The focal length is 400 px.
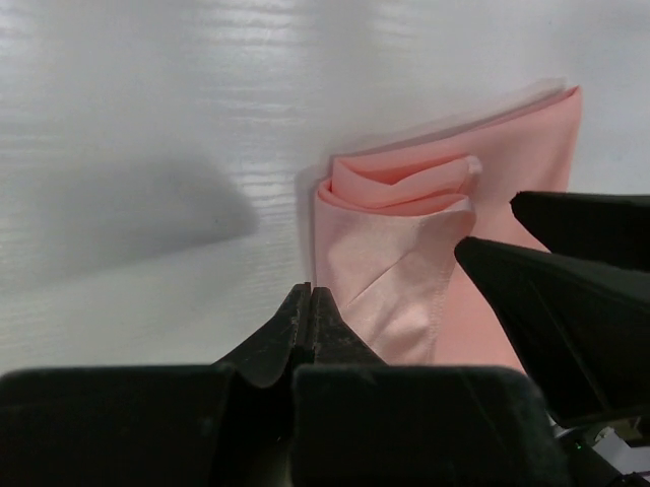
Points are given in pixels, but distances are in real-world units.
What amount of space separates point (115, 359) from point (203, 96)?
11.3cm

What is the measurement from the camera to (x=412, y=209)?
17.7 centimetres

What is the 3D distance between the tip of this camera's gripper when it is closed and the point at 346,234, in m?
0.035

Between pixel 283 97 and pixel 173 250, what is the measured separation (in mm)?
72

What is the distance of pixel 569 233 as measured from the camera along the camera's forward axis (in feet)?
0.602

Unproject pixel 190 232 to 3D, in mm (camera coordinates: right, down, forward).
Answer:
(-54, -6, 155)

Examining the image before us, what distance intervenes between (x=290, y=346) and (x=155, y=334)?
105 millimetres

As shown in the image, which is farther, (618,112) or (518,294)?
(618,112)

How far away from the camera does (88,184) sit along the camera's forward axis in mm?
130

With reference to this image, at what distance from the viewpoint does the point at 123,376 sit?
0.034 metres

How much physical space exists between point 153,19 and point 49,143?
1.94 inches

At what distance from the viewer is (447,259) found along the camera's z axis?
20.3cm

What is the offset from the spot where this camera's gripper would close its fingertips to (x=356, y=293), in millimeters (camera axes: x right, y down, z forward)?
(20, 6, 47)

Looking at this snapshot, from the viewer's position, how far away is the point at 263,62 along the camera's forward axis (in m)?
0.138

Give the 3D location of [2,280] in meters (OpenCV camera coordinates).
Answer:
(-0.109, 0.010, 0.131)

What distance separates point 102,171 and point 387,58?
0.378 ft

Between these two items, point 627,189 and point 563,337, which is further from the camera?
point 627,189

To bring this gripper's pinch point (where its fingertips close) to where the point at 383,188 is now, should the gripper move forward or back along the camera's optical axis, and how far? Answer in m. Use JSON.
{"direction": "forward", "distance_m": 0.020}

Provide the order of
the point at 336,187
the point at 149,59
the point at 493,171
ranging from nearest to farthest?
the point at 149,59, the point at 336,187, the point at 493,171

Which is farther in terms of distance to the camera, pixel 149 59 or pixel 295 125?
pixel 295 125

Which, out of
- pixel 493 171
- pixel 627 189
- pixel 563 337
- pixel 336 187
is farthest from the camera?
pixel 627 189

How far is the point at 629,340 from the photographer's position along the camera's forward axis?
4.86 inches

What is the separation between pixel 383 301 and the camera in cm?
20.8

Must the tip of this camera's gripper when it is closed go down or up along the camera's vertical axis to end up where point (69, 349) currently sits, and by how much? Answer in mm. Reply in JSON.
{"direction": "down", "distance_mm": 23}

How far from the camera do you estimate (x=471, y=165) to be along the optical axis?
0.184m

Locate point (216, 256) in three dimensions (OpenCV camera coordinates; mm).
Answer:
(-46, 3, 165)

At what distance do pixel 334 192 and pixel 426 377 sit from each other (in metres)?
0.141
